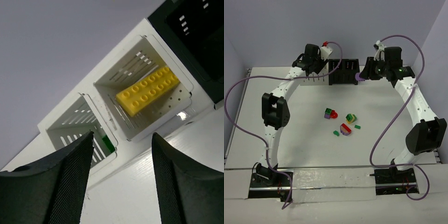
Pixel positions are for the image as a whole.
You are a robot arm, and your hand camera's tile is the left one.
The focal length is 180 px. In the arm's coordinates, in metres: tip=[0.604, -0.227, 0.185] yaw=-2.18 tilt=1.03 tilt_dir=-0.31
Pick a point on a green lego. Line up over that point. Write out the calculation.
Green lego: pixel (105, 142)
Where the gripper would land: (138, 133)
Gap right in the image ≈ -0.107 m
Gap up in the image ≈ -0.021 m
Image right, in the arm's axes = (cos(yaw), sin(yaw)) = (cos(-2.18), sin(-2.18)) = (-0.572, -0.820)
Image up, in the arm's axes = (-sin(yaw), cos(yaw)) = (0.820, -0.572)
Move = gap right × image right + gap up × image up = -0.107 × (-0.572, -0.820) + (-0.021) × (0.820, -0.572) = (0.044, 0.100) m
Goal = tip + move = (0.604, -0.227) + (0.044, 0.100) = (0.648, -0.127) m
Distance to move = √(0.044² + 0.100²) = 0.109 m
Lined up before the move (within 0.02 m)? 0.109 ≥ 0.02, so no
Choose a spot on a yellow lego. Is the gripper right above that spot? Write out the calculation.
Yellow lego: pixel (147, 91)
Where the gripper would land: (138, 133)
Gap right in the image ≈ -0.009 m (measured parallel to the ground, though from here the point appears right of the landing spot)
Gap up in the image ≈ 0.051 m
Image right, in the arm's axes = (cos(yaw), sin(yaw)) = (cos(-2.18), sin(-2.18)) = (-0.572, -0.820)
Image up, in the arm's axes = (-sin(yaw), cos(yaw)) = (0.820, -0.572)
Move = gap right × image right + gap up × image up = -0.009 × (-0.572, -0.820) + 0.051 × (0.820, -0.572) = (0.047, -0.022) m
Goal = tip + move = (0.604, -0.227) + (0.047, -0.022) = (0.651, -0.249) m
Distance to move = √(0.047² + (-0.022)²) = 0.052 m
Lined up (within 0.02 m)? 0.052 ≥ 0.02, so no
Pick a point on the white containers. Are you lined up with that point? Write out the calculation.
White containers: pixel (109, 99)
Where the gripper would land: (138, 133)
Gap right in the image ≈ -0.040 m
Gap up in the image ≈ 0.037 m
Image right, in the arm's axes = (cos(yaw), sin(yaw)) = (cos(-2.18), sin(-2.18)) = (-0.572, -0.820)
Image up, in the arm's axes = (-sin(yaw), cos(yaw)) = (0.820, -0.572)
Move = gap right × image right + gap up × image up = -0.040 × (-0.572, -0.820) + 0.037 × (0.820, -0.572) = (0.053, 0.012) m
Goal = tip + move = (0.604, -0.227) + (0.053, 0.012) = (0.657, -0.215) m
Distance to move = √(0.053² + 0.012²) = 0.054 m
Lined up (within 0.02 m)? 0.054 ≥ 0.02, so no
